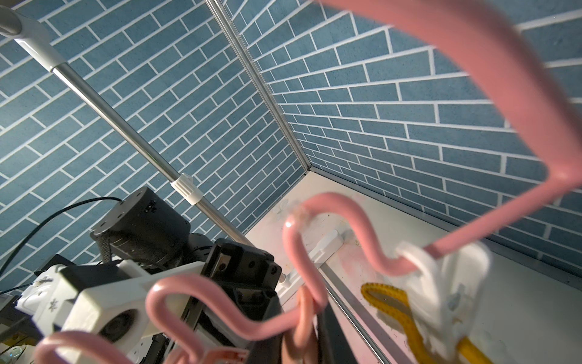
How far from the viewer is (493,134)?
0.300m

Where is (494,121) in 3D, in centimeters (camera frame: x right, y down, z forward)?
(28.3, -8.8, 28.8)

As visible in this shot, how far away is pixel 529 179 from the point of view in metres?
0.304

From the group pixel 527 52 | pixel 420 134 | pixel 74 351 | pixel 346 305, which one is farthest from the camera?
pixel 346 305

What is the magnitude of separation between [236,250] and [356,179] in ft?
2.009

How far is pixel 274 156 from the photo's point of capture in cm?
90.6

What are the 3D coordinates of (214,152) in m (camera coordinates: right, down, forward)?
(-0.301, -0.126, 0.774)

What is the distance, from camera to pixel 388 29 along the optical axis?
314mm

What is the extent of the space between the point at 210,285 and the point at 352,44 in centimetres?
43.4

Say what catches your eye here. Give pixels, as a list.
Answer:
- white clip (441, 283)

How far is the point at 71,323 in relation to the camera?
0.097 m

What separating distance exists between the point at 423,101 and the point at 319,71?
0.249 m

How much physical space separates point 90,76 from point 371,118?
75.4 centimetres

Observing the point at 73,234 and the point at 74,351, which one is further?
the point at 73,234

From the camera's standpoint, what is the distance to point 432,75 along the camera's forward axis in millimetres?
309

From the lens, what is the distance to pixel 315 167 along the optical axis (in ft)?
3.073

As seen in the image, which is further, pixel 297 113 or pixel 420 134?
pixel 297 113

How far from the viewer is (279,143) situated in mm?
899
